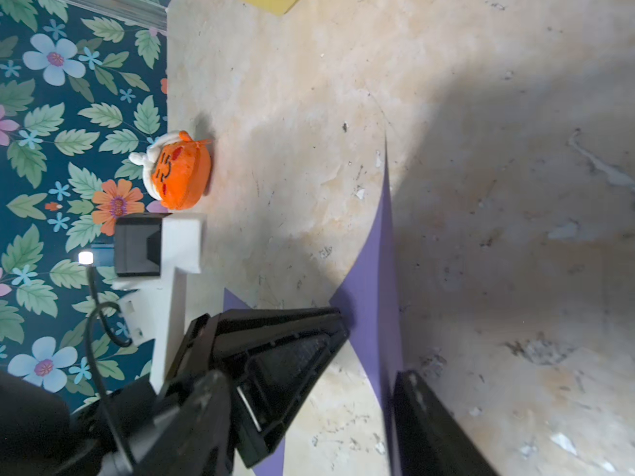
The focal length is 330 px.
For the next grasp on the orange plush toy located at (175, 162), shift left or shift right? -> left
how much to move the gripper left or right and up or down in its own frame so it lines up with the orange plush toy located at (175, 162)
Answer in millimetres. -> left: 157 millimetres, down: 49 millimetres
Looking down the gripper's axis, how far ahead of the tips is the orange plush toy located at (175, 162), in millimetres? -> 313 millimetres
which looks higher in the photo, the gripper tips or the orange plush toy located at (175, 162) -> the orange plush toy located at (175, 162)
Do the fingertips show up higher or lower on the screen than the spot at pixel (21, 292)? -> lower
